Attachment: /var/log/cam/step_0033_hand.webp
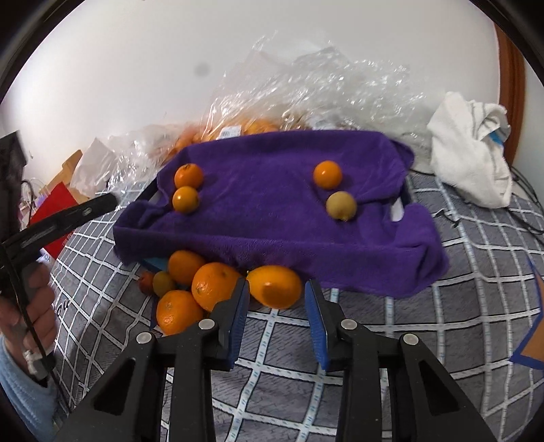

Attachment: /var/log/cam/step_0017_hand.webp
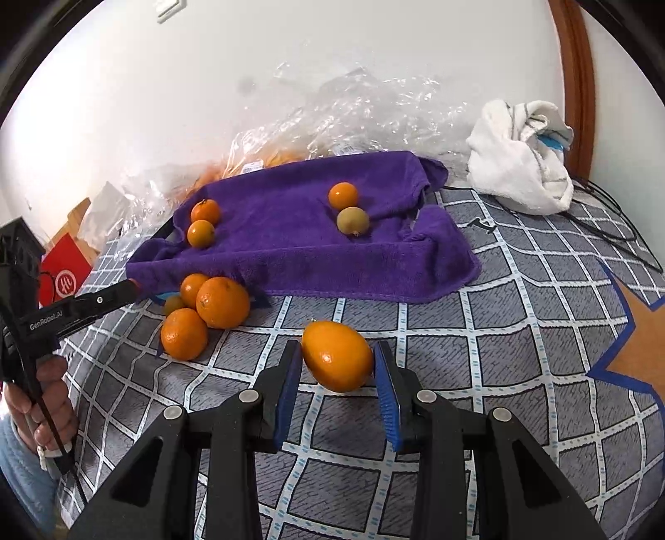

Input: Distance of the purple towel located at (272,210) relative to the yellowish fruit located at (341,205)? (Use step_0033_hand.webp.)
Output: 7.4 centimeters or so.
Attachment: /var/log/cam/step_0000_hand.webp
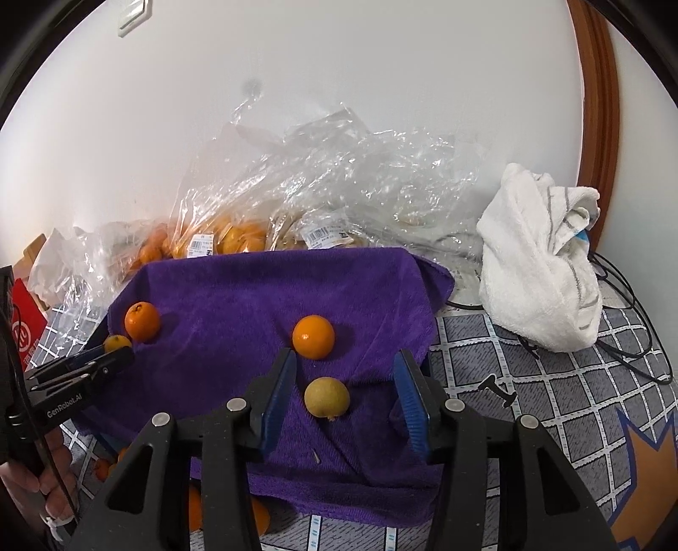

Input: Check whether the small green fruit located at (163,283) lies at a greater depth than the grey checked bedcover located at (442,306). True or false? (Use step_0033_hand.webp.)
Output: True
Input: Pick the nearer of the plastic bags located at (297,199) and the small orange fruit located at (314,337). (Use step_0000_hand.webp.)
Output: The small orange fruit, by the look of it.
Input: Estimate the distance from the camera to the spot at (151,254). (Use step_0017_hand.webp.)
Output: Around 26.4 centimeters.
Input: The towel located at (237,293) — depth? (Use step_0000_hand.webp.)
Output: Close to 26.2 centimeters.
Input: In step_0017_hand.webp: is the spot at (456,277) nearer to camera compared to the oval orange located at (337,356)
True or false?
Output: False
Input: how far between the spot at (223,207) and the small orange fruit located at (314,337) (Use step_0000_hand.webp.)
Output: My estimate is 27.2 centimeters.
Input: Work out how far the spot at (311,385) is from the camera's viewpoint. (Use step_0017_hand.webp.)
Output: That's 13.6 centimeters.
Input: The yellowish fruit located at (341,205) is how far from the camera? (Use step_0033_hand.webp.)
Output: Looks like 17.7 centimeters.
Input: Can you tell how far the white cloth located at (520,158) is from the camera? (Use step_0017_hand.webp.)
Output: About 18.0 centimeters.
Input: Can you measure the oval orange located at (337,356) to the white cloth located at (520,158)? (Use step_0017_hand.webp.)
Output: Around 24.5 centimeters, point to point.
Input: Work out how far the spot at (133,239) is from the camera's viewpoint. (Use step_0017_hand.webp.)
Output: It's roughly 36.6 centimeters from the lens.
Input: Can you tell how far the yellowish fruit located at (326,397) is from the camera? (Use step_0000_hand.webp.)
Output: Depth: 14.5 centimeters.
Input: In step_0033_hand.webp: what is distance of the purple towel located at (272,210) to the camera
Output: Roughly 22.0 centimeters.
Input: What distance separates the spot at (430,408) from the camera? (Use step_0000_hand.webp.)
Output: 7.4 centimeters, roughly.
